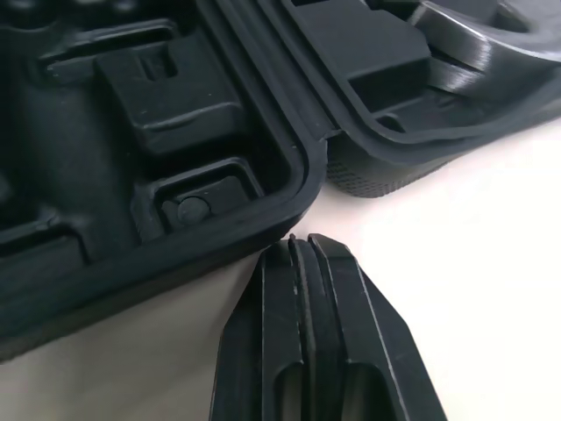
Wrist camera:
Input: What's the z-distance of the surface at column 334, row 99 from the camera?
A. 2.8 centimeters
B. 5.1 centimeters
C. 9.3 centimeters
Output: C.
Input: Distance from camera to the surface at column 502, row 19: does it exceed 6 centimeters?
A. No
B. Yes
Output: B.
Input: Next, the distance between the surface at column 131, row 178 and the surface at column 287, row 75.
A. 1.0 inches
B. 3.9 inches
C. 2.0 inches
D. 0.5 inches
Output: C.
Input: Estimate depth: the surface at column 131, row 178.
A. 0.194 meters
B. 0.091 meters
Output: B.
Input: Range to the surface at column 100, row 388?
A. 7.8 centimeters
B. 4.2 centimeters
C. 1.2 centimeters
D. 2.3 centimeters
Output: A.
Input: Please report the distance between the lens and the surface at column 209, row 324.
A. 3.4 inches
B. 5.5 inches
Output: A.
